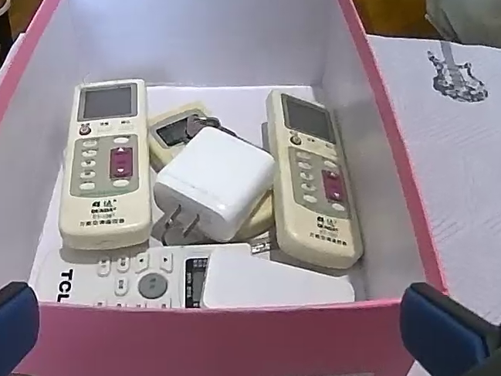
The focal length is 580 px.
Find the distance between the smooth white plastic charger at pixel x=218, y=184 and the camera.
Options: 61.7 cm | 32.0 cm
32.0 cm
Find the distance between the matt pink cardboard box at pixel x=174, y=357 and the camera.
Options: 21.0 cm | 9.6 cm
21.0 cm
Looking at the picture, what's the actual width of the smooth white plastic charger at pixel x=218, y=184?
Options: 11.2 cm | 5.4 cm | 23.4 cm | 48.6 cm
5.4 cm
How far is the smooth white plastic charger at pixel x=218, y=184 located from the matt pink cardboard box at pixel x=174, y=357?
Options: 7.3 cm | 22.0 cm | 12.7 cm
12.7 cm
